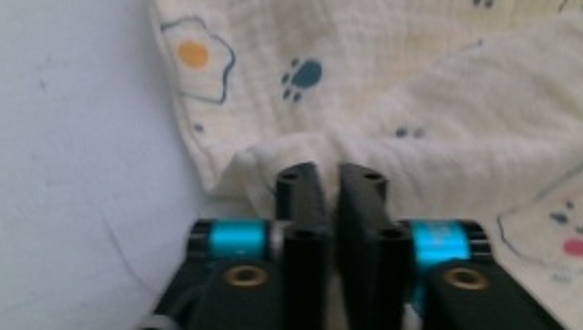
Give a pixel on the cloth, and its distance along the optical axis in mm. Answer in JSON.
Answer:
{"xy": [470, 86], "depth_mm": 137}

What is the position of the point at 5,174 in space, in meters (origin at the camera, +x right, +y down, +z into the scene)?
(-0.080, 0.003, 0.127)

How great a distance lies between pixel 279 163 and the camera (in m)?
0.110

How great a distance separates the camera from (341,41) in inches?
5.96

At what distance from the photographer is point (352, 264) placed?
0.279 feet

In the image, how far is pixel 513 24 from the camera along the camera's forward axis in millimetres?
171

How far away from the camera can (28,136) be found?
0.447ft

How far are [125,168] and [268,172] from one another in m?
0.049

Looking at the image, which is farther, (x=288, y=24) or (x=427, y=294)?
(x=288, y=24)

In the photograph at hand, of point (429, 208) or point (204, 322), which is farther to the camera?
point (429, 208)

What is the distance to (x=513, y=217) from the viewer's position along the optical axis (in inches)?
4.60

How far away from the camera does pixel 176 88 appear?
13.4 cm

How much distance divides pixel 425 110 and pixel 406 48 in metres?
0.035

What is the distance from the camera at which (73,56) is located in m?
0.158

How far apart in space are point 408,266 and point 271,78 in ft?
0.274

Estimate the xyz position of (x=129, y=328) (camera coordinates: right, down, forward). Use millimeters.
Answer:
(-37, 38, 105)

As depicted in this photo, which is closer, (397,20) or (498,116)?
(498,116)
